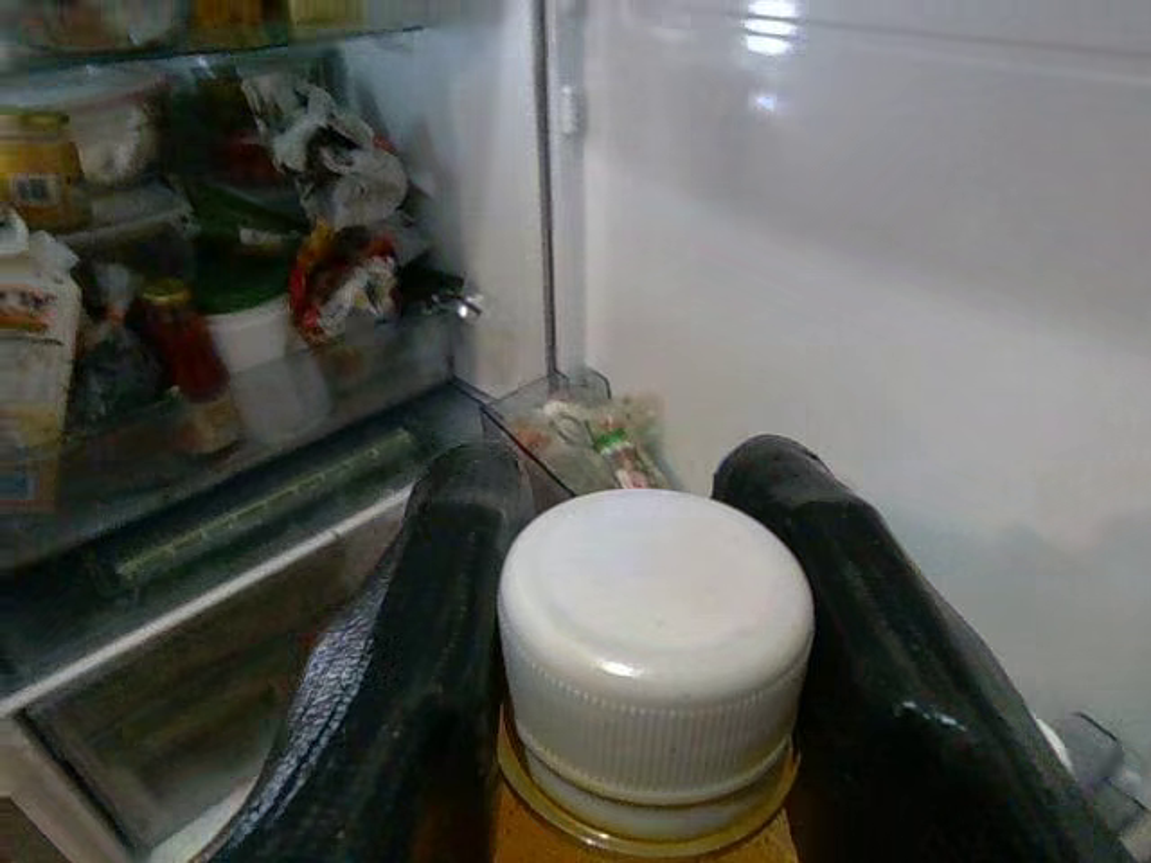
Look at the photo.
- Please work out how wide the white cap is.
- 1.0 inches
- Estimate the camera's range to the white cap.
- 2.4 inches
